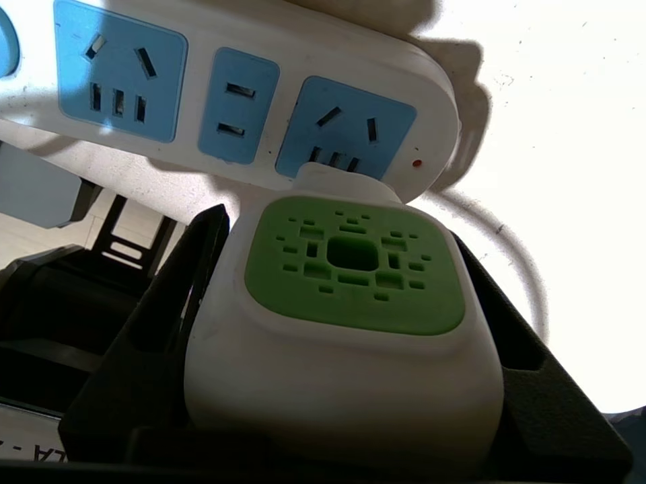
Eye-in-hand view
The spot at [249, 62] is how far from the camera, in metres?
0.131
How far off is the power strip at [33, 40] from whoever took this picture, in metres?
0.125
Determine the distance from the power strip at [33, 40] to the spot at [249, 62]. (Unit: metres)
0.067
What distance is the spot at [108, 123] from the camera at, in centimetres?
14.2
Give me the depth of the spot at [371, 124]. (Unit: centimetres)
14.4
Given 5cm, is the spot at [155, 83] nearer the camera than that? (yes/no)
no
